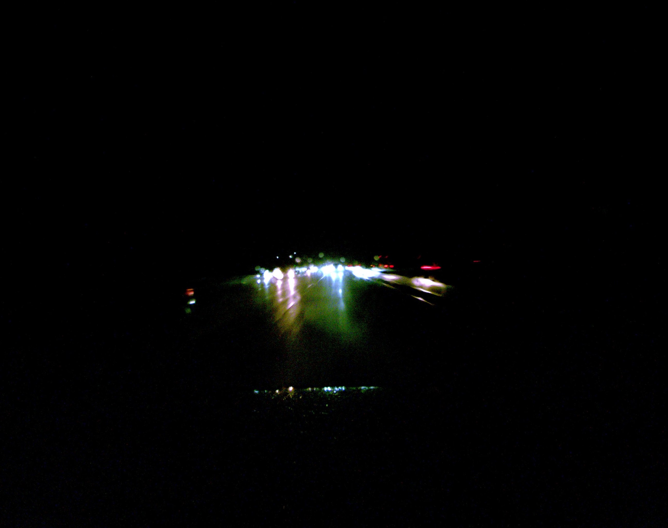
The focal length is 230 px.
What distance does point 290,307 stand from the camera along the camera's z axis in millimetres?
9598

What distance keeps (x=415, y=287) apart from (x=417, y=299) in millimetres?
814

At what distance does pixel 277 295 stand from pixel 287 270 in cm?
2194

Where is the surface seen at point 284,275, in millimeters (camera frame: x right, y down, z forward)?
(-7592, 1386, 34963)

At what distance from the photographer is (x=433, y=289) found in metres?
8.26

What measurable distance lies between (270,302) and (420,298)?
265 inches

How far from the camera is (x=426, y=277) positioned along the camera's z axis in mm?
13553

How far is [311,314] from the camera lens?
25.5ft

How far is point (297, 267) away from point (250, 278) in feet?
50.5

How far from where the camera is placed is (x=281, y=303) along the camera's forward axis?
35.6ft

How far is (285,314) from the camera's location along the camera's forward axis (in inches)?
322

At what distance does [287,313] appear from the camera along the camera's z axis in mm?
8531

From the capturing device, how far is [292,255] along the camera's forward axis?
1406 inches

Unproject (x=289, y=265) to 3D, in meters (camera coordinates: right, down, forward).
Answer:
(-6.81, -0.21, 35.14)

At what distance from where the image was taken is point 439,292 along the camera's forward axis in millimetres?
7714

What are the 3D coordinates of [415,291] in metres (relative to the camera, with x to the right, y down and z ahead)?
(3.48, 1.07, 10.18)
